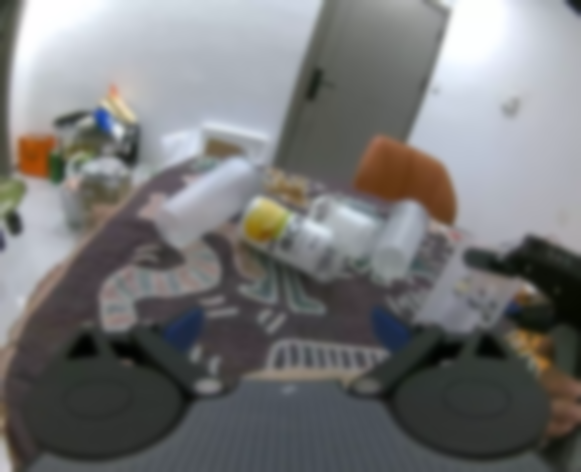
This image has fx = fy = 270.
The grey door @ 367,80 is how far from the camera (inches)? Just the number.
58
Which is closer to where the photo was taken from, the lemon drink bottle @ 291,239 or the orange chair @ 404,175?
lemon drink bottle
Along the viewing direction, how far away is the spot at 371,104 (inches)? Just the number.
62
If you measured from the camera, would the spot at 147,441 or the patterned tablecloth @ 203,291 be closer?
spot at 147,441
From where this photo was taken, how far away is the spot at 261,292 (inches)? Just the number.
11
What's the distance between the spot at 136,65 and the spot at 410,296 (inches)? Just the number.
77
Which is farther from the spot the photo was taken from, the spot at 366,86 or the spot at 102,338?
spot at 366,86
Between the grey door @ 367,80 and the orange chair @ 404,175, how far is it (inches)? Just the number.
40
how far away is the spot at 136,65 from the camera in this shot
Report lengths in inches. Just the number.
51
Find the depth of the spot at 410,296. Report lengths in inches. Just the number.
14
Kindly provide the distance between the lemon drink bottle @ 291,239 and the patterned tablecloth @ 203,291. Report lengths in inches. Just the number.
4
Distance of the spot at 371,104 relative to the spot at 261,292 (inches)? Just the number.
68
